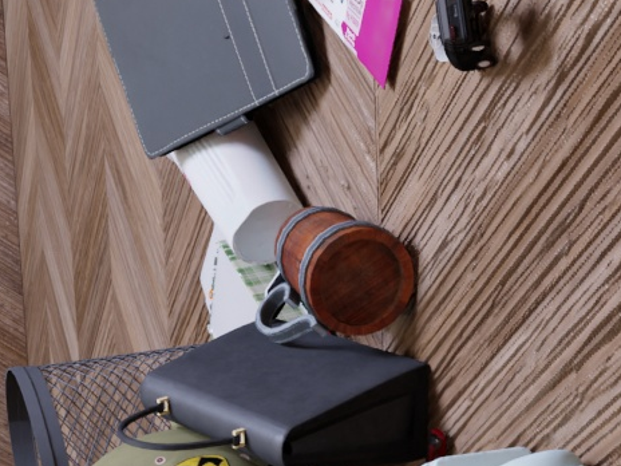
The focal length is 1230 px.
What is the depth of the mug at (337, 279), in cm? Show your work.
Endpoints: (275, 264), (416, 264)
True size ≈ 10.5 cm
Apparent size = 416 - 275 = 141 px
Depth = focal length × true size / apparent size = 1230 × 10.5 / 141 = 91.6 cm
